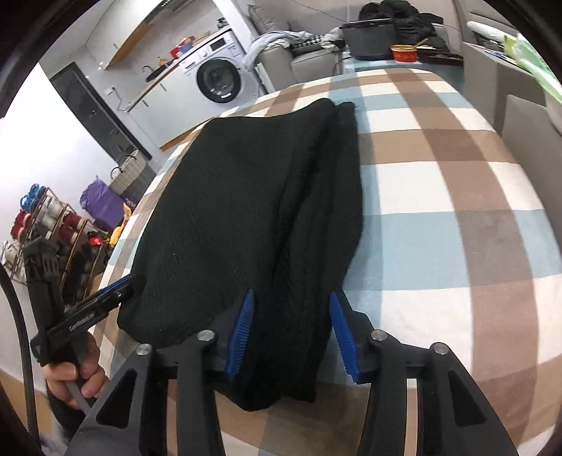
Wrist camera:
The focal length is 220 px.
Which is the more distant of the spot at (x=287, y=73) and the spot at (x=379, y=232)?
the spot at (x=287, y=73)
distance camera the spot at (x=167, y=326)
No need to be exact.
17 centimetres
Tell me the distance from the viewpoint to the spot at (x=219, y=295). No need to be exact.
17 centimetres
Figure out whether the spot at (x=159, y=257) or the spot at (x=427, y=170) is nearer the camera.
the spot at (x=427, y=170)
